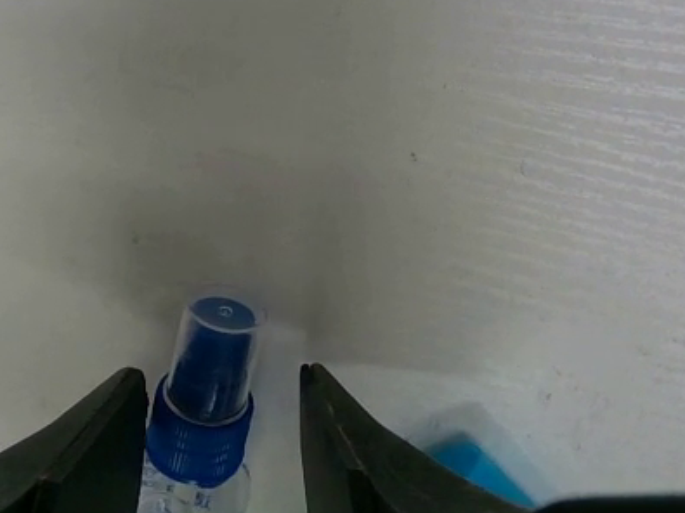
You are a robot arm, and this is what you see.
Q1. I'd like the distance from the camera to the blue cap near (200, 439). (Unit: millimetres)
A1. Maybe 144 mm.

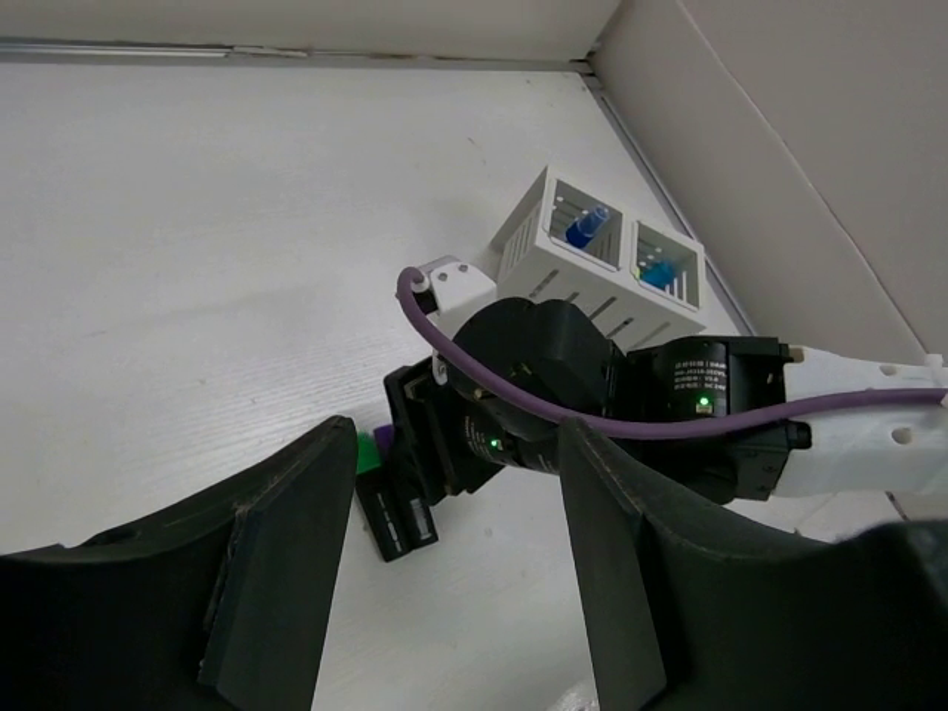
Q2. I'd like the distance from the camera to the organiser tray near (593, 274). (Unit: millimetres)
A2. Maybe 510 mm.

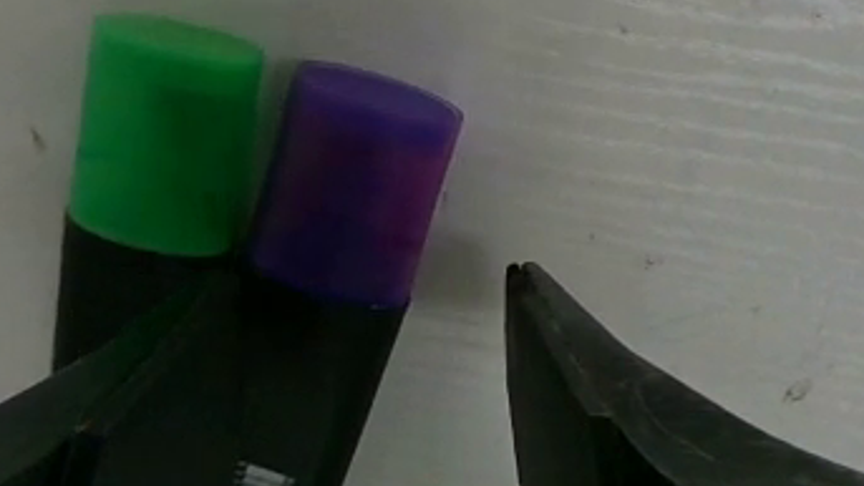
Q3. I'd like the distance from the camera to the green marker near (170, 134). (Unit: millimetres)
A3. Maybe 146 mm.

